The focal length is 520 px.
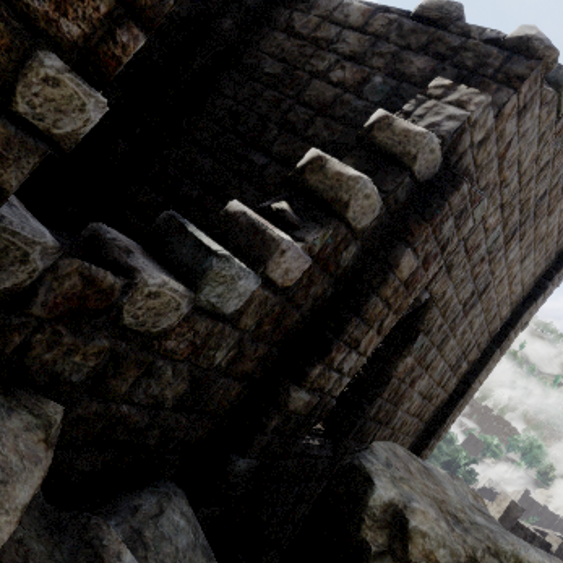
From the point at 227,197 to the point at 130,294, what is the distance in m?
4.17

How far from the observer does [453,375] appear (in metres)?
13.0

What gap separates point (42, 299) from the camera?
318 centimetres

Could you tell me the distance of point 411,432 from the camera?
13.0 m

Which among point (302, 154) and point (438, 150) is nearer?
point (438, 150)

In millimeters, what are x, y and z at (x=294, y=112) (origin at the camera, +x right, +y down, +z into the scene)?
(213, -2536, 7613)

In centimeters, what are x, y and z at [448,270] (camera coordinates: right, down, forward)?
(276, -20, 840)

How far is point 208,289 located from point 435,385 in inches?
371

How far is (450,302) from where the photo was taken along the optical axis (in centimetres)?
956

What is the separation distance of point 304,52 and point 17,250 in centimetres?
640

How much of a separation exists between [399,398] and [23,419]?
28.2 feet

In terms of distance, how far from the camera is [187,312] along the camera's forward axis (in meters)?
4.18

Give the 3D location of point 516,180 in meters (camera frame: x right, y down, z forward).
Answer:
(3.85, -1.65, 8.21)

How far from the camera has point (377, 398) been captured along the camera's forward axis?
9606 millimetres

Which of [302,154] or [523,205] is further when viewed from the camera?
[523,205]

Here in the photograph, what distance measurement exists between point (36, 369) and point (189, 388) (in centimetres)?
164

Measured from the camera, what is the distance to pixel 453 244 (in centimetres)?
675

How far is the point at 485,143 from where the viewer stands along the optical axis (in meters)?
6.46

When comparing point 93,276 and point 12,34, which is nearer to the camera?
point 12,34

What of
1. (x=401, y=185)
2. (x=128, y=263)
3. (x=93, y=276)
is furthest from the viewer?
(x=401, y=185)

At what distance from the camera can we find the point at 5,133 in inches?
85.4

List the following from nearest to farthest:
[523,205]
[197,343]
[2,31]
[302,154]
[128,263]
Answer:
[2,31]
[128,263]
[197,343]
[302,154]
[523,205]

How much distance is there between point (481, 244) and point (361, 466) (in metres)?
4.74
